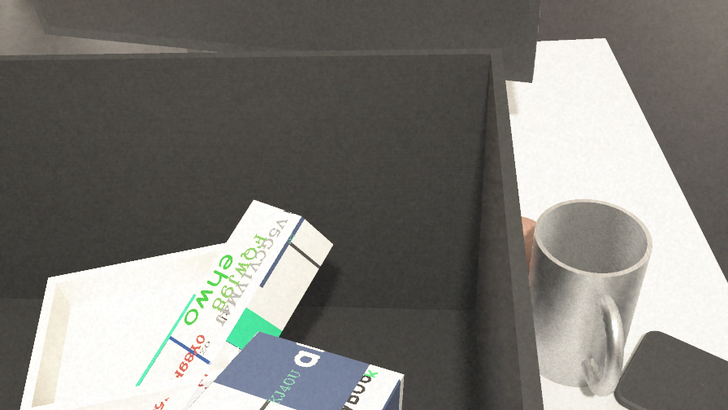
From where the picture was taken, the tray located at 112,333 is about 16 inches away.
In camera coordinates, the mug located at 583,294 has a depth of 16 inches.
The z-distance from the camera to the spot at 30,320 is 22 inches.
The straight-line distance between the tray located at 112,333 and the mug located at 583,294 is 11 inches.
In this image, the depth of the spot at 314,294 is roughly 21 inches.
The real-world distance between the spot at 195,34 and the spot at 634,250 is approximately 18 inches.
In this image, the depth of the spot at 195,34 is roughly 28 inches.
